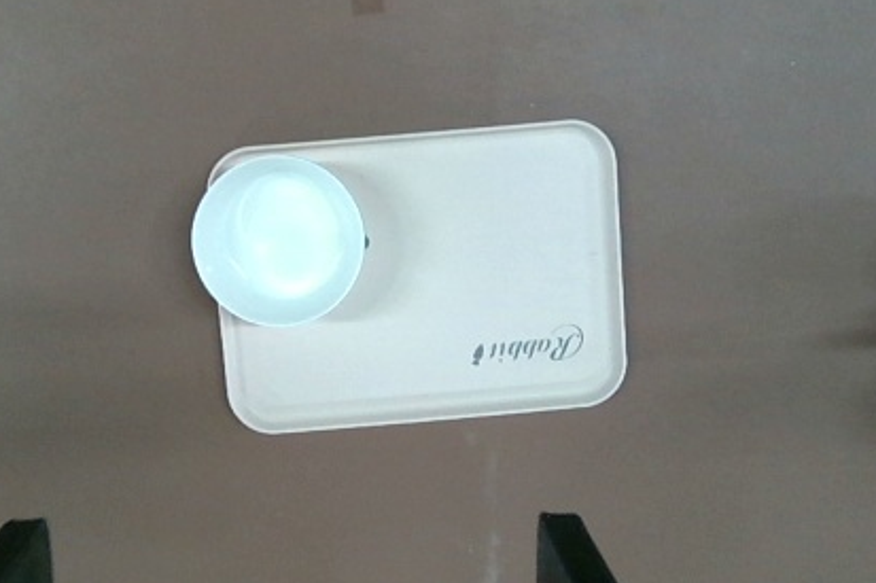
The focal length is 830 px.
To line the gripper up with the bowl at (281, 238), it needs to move 4.1 cm to the left.
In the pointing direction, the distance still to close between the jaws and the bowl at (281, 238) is 44.2 cm.
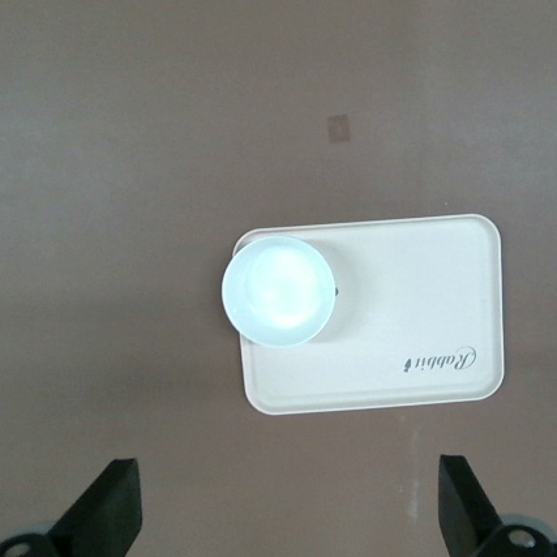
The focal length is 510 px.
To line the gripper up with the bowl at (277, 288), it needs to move 4.2 cm to the left.
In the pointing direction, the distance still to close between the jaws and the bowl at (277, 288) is 40.6 cm.
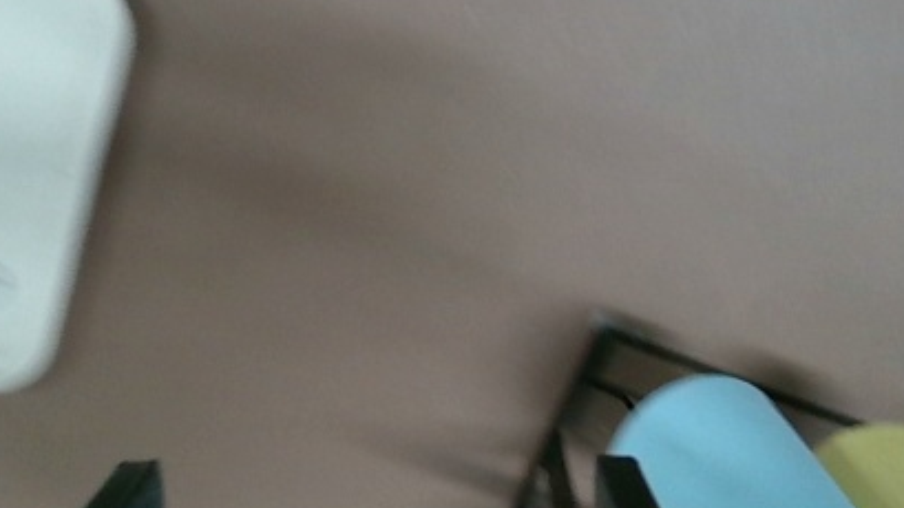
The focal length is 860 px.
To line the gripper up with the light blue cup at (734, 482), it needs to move 11.4 cm to the right.
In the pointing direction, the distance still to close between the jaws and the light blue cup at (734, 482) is 12.8 cm.
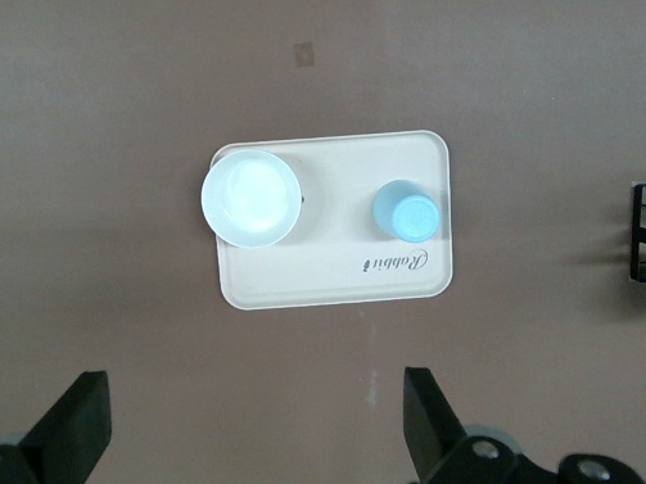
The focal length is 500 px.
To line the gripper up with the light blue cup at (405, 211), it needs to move 13.8 cm to the right.
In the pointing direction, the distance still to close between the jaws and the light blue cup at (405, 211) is 39.6 cm.
